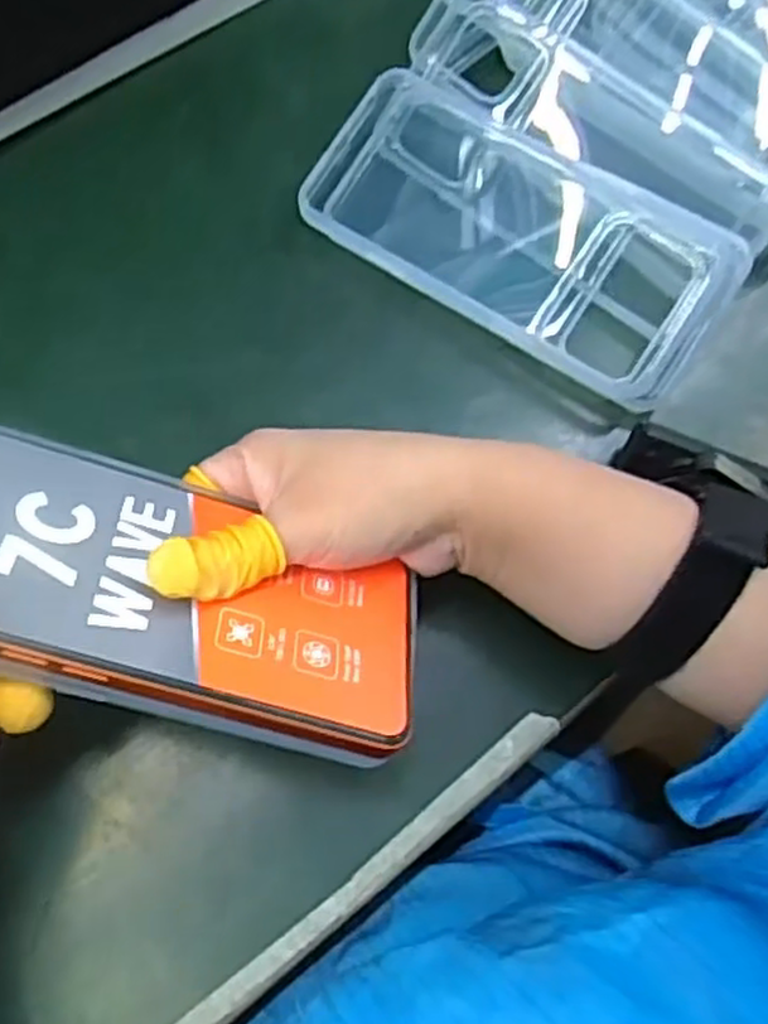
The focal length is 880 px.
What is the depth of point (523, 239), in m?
0.361
